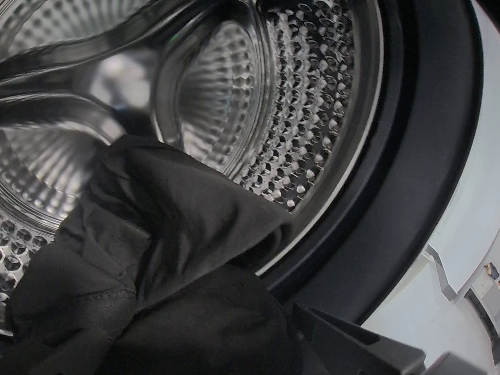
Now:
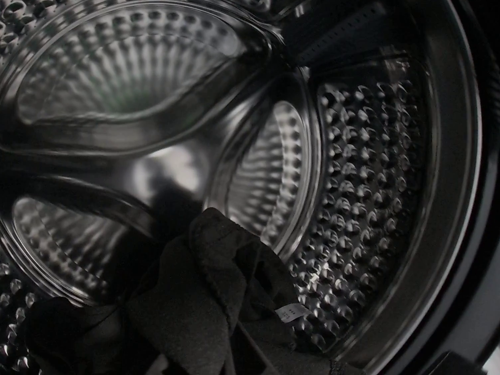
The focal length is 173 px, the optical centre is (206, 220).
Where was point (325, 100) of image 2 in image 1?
[271, 19]
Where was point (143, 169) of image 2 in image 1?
[96, 73]
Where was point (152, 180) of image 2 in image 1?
[106, 82]
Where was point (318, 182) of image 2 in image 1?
[267, 93]
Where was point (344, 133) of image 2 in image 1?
[289, 45]
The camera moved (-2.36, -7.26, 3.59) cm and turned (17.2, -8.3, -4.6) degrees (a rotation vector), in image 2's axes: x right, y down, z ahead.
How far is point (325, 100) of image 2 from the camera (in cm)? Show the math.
In image 1: (271, 19)
Lens distortion: too large to triangulate
Depth ≈ 19.7 cm
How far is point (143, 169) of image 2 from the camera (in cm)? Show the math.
In image 1: (96, 73)
Lens distortion: too large to triangulate
Depth ≈ 16.5 cm
